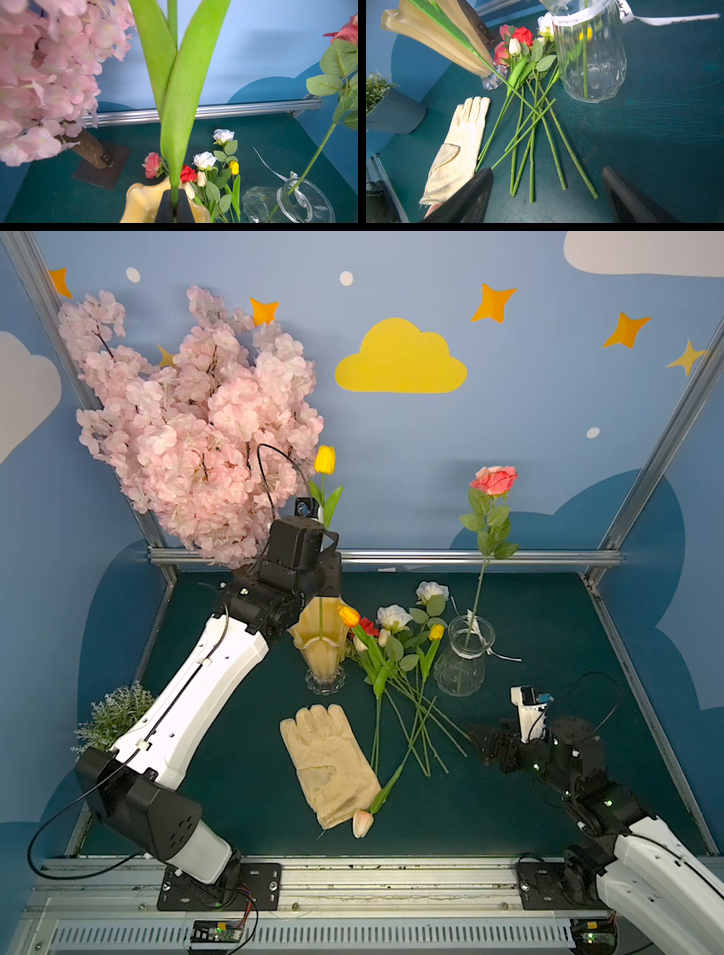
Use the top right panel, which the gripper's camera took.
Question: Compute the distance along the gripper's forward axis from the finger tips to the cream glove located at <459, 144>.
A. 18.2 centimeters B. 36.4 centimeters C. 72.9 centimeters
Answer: A. 18.2 centimeters

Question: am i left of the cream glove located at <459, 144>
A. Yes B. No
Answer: B. No

